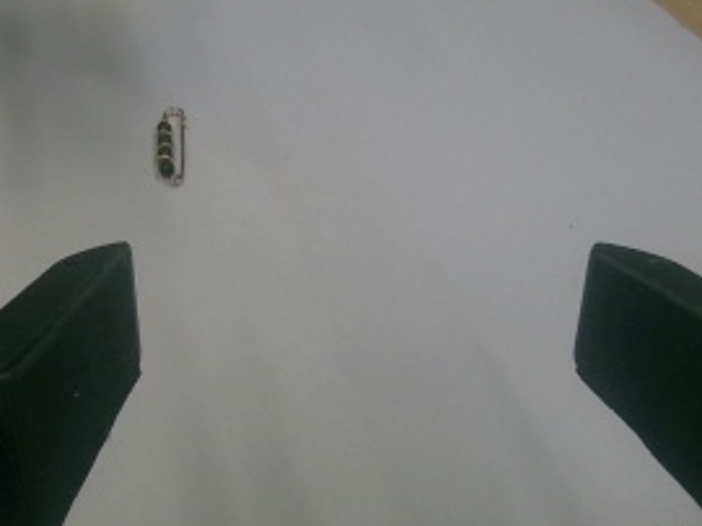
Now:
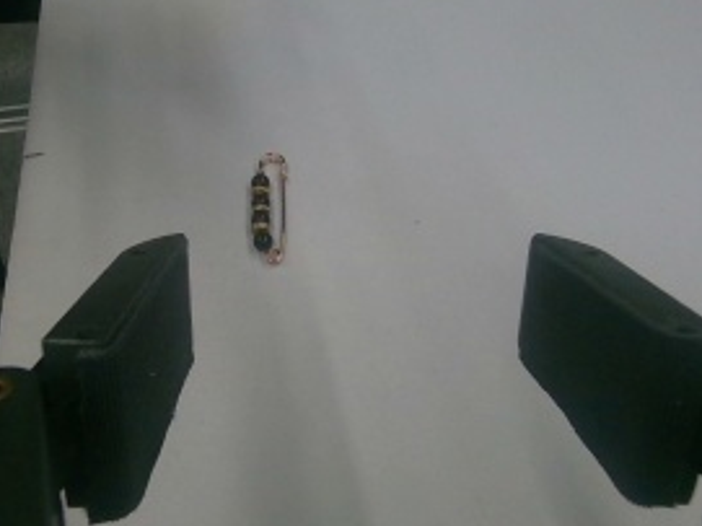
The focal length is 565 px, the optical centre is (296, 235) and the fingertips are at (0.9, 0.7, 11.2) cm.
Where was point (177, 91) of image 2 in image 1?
[92, 64]
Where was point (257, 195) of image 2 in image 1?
[161, 136]
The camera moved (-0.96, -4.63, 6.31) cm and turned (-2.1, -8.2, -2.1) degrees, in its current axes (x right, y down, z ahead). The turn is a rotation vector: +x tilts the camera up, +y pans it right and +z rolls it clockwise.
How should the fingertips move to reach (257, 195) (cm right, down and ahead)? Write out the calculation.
In image 1: (161, 136)
Lens distortion: small
Corrected for the turn = (161, 136) rotated by (2.1, 8.2, 2.1) degrees = (248, 114)
Parallax in y = 114 - 195 = -81 px
Pixels from centre = 114 - 235 = -121 px
Depth = (focal length × move down - pixels from centre × move ahead) / parallax = (565 × (-4.63) - (-121) × 6.31) / (-81) = (-2615.95 - (-763.51)) / (-81) = -1852.44 / (-81) = 22.9 cm
Right of the camera = (x - centre x) × depth / focal length = (257 - 296) × 22.9 / 565 = -1.6 cm
Down from the camera = (y - centre y) × depth / focal length = (195 - 235) × 22.9 / 565 = -1.6 cm
Offset = (right, down, depth) - fingertips = (-1.6, -1.6, 22.9) - (0.9, 0.7, 11.2) = (-2.5, -2.3, 11.7) cm
Would the fingertips close on that exact spot? no
